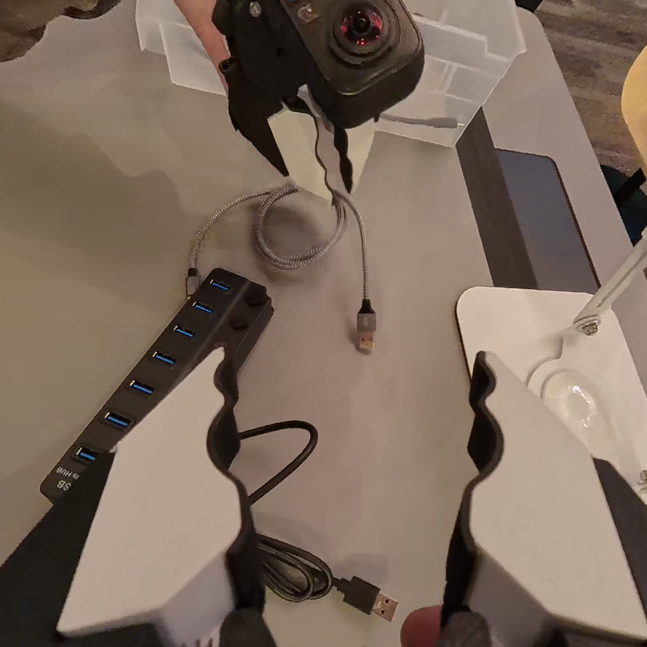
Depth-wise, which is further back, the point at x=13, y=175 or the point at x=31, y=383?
The point at x=13, y=175
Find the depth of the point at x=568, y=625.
5.1 cm
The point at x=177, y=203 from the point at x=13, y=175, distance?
10.7 cm
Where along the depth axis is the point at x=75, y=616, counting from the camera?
5.7 cm
